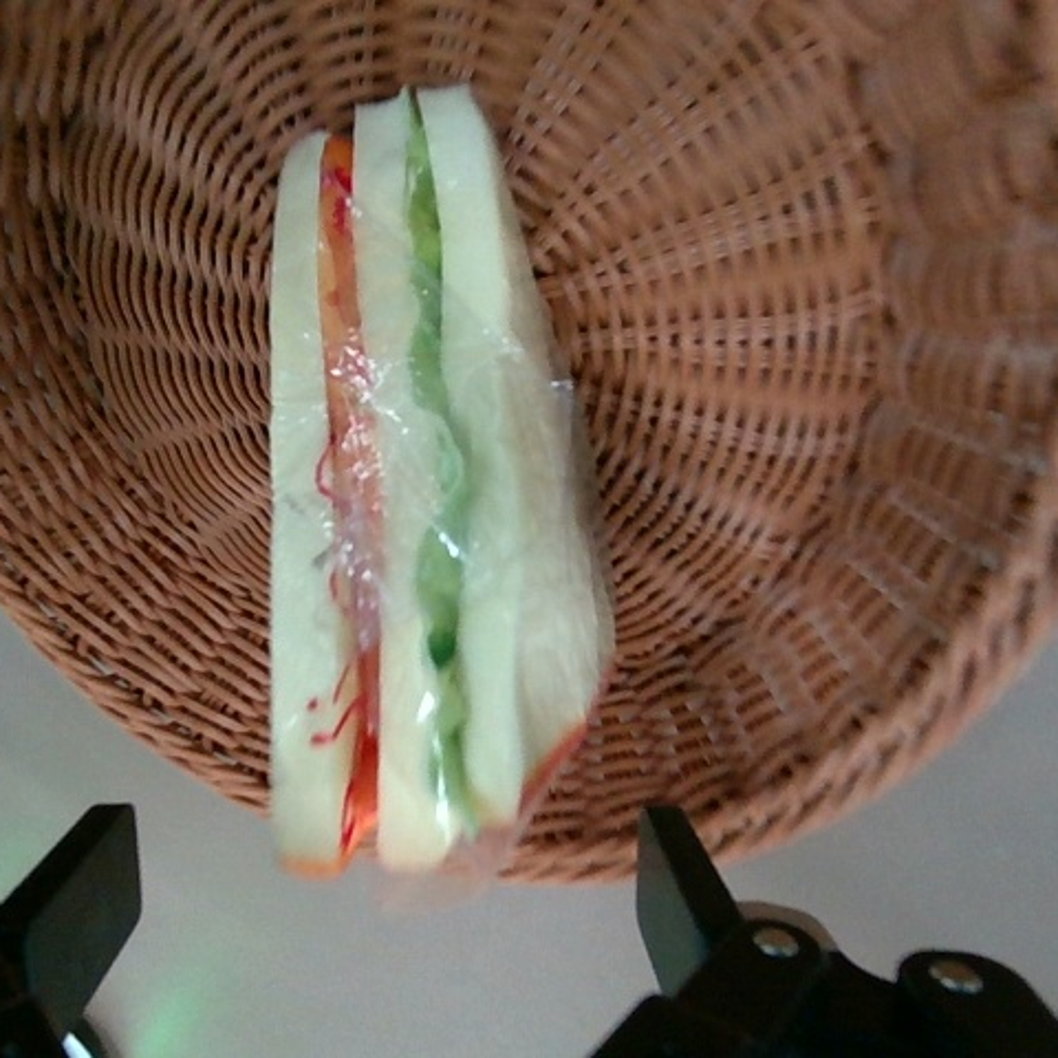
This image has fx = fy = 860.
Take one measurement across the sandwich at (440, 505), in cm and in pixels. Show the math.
True size ≈ 14.6 cm
Edge pixels: (439, 89), (442, 863)
Size in the image = √((442 − 439)² + (863 − 89)²) = 774 px
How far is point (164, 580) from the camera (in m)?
0.268
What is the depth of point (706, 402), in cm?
20.0
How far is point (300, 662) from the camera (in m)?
0.144
